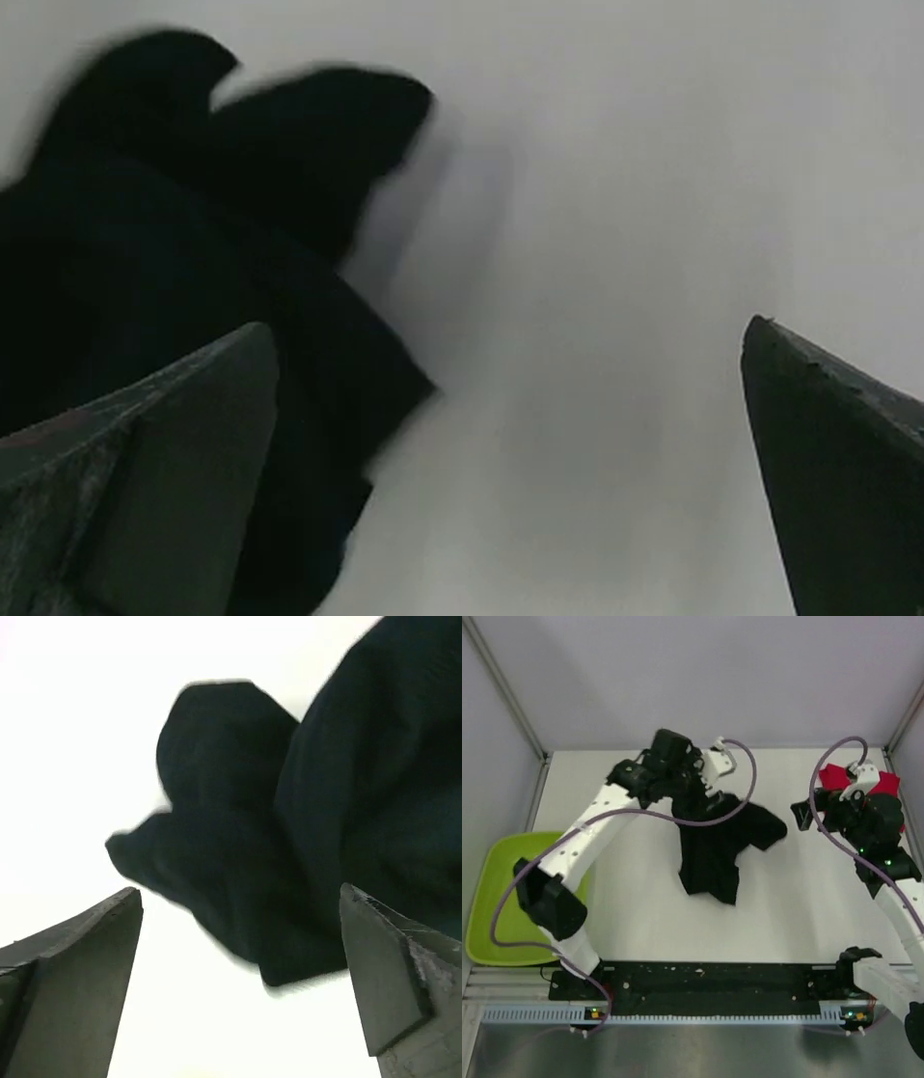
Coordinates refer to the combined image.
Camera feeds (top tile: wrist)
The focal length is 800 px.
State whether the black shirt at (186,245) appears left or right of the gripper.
Pretty sure it's left.
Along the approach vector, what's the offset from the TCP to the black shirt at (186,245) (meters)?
0.113 m ahead.
